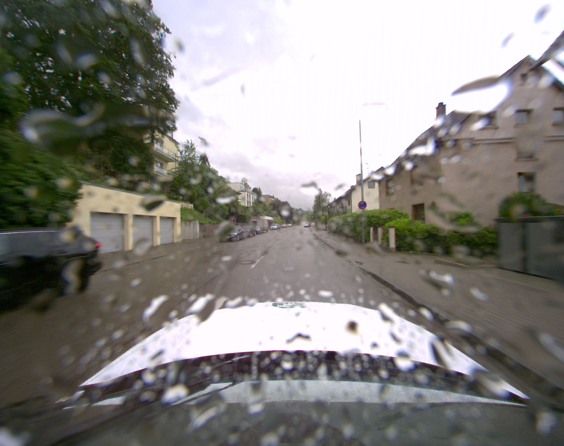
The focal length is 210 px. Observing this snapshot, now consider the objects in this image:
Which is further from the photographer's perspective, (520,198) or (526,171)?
(526,171)

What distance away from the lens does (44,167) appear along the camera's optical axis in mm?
8068

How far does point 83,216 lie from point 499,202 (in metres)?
23.3

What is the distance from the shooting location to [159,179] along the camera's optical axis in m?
32.2

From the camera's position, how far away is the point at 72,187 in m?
8.47

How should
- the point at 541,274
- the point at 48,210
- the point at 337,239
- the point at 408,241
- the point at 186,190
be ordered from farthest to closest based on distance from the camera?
the point at 186,190
the point at 337,239
the point at 408,241
the point at 48,210
the point at 541,274

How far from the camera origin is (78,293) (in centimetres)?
531

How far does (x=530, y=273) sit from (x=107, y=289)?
1057 cm

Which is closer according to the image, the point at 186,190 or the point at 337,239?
the point at 337,239

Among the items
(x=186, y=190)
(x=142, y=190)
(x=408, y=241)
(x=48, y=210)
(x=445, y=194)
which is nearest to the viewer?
(x=48, y=210)

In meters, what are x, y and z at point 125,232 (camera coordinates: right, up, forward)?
(-10.15, -0.66, 13.34)

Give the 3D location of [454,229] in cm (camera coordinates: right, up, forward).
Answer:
(877, -39, 1102)

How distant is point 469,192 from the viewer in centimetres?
1314

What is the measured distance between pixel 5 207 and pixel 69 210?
1831mm

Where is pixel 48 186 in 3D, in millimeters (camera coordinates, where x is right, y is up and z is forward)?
(-9096, 1322, 8092)

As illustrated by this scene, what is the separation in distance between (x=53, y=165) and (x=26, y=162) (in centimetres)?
99

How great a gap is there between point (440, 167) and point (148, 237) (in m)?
20.7

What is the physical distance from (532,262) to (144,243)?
19.0 meters

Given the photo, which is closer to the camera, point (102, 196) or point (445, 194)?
point (102, 196)

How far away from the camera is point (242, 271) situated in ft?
22.3

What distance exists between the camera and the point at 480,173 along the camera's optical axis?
13.1 meters

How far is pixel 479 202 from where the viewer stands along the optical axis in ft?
43.0

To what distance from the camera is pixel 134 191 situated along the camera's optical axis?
2321 centimetres
